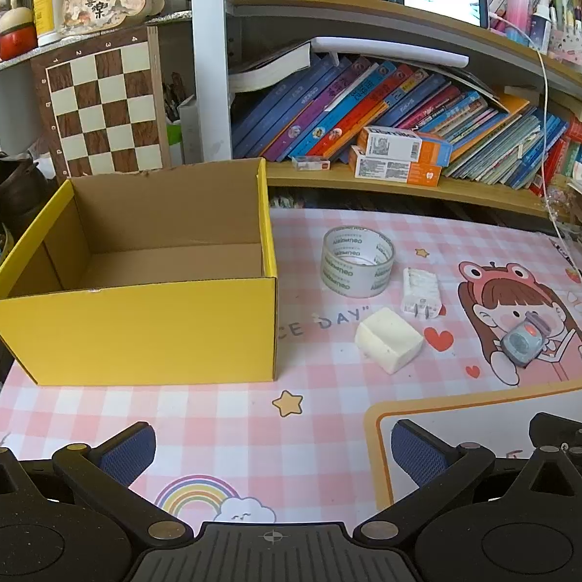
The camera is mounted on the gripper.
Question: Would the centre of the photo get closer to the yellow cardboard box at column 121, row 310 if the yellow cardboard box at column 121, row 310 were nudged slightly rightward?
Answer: yes

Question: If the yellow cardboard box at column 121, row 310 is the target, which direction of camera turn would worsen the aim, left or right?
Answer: right

